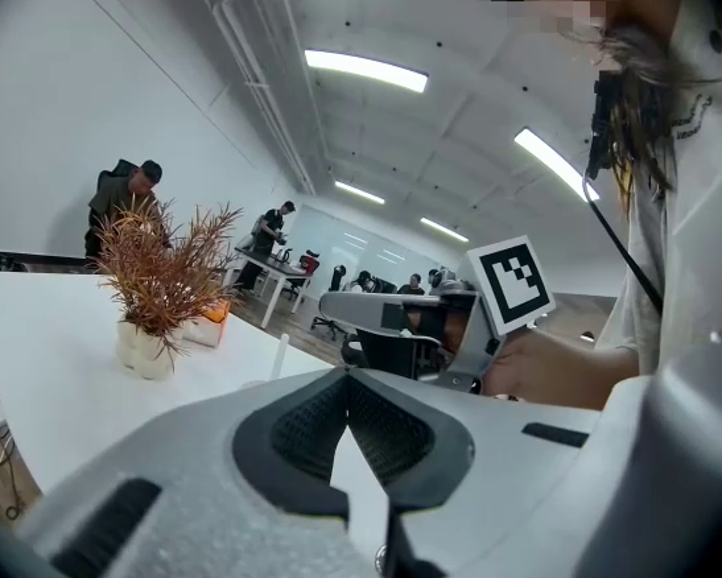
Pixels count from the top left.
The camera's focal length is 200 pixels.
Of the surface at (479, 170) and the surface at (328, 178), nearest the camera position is the surface at (479, 170).
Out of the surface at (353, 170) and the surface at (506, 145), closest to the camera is the surface at (506, 145).
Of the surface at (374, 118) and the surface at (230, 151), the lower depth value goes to the surface at (230, 151).
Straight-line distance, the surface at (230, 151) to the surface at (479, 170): 4.3 m.
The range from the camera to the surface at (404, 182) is 4.4 m.
